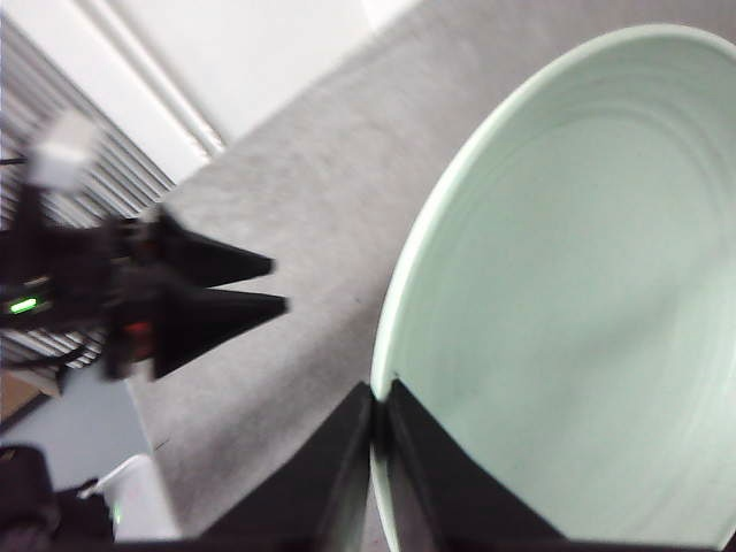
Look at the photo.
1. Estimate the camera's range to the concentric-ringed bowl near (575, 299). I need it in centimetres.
17.6 cm, roughly.
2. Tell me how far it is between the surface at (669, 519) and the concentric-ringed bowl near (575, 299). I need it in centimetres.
About 9.0 cm apart.
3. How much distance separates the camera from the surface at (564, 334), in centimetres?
Somewhere near 17.7 cm.
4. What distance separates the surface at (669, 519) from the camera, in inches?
Roughly 7.4 in.
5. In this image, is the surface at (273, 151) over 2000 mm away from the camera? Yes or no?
no
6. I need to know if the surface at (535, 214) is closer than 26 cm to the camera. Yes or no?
yes
